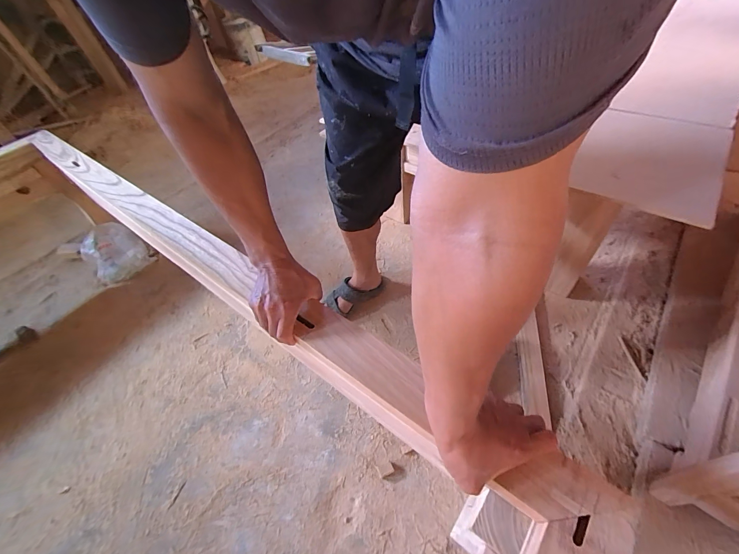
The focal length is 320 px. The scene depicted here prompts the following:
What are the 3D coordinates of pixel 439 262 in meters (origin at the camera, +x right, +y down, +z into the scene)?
(0.045, -0.010, 0.209)

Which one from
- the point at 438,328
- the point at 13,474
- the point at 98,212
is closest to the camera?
the point at 438,328

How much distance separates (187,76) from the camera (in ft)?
1.06

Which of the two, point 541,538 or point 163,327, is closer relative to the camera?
point 541,538

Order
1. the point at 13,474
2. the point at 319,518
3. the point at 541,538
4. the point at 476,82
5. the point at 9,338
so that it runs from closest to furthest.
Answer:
the point at 476,82, the point at 541,538, the point at 319,518, the point at 13,474, the point at 9,338

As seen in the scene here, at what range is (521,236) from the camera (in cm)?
17.1

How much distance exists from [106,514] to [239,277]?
705 millimetres

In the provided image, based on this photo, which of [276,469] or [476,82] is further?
[276,469]

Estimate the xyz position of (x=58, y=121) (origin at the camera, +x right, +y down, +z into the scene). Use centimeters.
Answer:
(-181.0, -90.3, 186.0)

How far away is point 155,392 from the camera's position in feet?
3.11

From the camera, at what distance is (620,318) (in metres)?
0.95

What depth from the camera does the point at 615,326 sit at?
0.94 metres

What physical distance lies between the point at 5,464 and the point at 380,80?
4.239ft

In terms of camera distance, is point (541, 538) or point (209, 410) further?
point (209, 410)

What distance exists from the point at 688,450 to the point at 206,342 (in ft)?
4.08

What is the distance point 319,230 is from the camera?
54.25 inches

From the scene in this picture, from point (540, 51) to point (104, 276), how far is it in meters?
1.56

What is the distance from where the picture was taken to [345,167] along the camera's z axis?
634mm

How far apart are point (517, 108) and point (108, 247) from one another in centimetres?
154.7

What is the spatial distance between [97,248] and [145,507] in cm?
94.3

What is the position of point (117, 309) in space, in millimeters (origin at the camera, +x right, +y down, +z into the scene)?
(-899, 117, 1142)

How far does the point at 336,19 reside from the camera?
0.22 meters

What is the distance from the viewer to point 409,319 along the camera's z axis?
1053 millimetres
